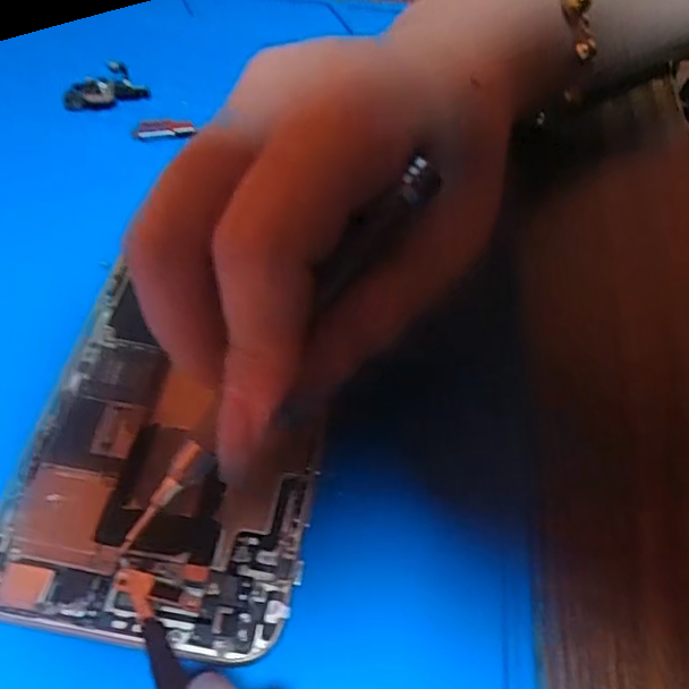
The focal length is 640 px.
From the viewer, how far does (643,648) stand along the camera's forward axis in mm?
137

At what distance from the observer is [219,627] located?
12.9 cm

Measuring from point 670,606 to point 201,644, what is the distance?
0.102 meters

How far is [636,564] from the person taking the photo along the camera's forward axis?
0.483 feet

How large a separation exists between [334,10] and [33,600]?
246 mm

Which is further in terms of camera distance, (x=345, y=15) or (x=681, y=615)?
(x=345, y=15)

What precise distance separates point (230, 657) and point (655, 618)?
0.303 ft

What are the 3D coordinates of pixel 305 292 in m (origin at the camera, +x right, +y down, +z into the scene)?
(-0.007, -0.009, 0.116)

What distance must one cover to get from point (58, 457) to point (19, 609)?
0.107 feet

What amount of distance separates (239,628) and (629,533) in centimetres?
9.2

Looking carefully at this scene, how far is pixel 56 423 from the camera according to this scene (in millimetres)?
151

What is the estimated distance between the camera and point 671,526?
0.152 meters

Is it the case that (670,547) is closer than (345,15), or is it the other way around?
(670,547)

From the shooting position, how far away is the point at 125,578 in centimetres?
13.3

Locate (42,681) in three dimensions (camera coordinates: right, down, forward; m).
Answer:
(-0.063, 0.071, 0.135)

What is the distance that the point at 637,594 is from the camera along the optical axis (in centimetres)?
14.4

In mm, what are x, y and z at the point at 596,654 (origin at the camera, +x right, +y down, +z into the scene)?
(54, 66, 136)

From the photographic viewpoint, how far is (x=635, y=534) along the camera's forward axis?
0.151 m

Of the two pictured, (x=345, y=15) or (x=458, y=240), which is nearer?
(x=458, y=240)

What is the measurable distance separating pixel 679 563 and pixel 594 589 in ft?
0.073

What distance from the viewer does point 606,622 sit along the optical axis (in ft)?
0.460
